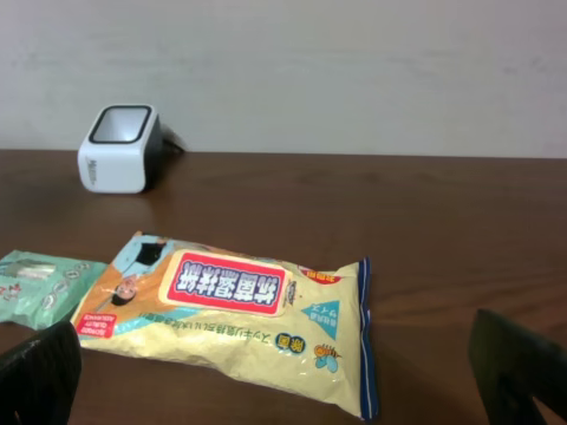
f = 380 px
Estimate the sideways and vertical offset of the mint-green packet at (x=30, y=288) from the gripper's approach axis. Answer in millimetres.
Go 189 millimetres to the left and 112 millimetres down.

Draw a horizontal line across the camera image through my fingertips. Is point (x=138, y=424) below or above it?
Point (x=138, y=424) appears below the fingertips in the camera image.

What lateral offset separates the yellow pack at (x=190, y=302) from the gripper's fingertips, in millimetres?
Maybe 53 millimetres to the left.

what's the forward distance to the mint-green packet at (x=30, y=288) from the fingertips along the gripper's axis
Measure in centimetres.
17.8 centimetres in the pointing direction.

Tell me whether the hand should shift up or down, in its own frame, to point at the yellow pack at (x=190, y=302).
In gripper coordinates, pointing straight at the yellow pack at (x=190, y=302) requires the gripper to move down.

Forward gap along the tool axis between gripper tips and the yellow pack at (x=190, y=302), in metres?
0.147 metres.

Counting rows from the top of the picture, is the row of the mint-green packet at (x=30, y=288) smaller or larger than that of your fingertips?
The row number is smaller for the mint-green packet at (x=30, y=288).

